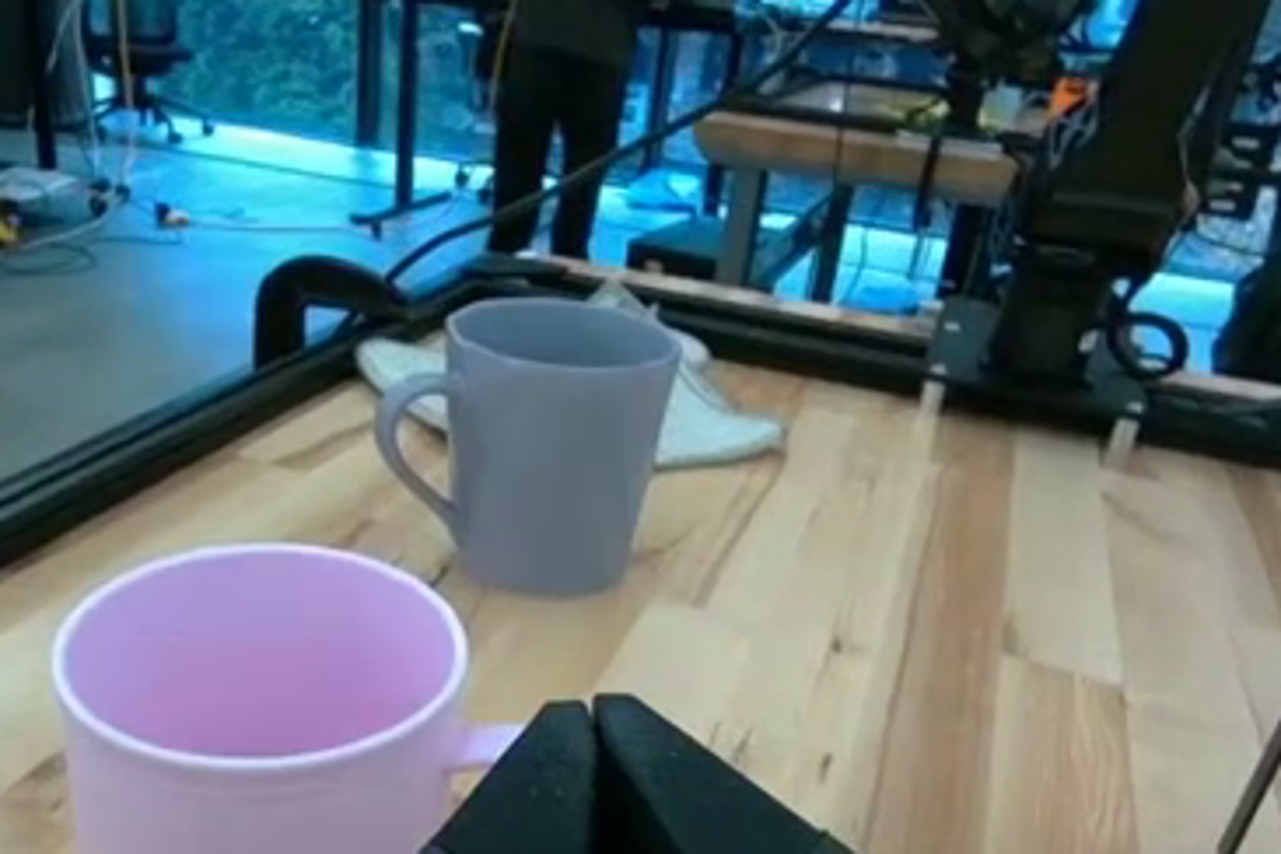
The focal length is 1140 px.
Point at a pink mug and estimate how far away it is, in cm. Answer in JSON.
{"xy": [264, 663], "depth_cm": 27.9}
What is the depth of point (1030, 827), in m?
0.347
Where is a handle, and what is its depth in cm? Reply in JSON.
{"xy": [435, 383], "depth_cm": 42.0}
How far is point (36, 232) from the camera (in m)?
3.871
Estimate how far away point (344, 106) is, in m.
4.838
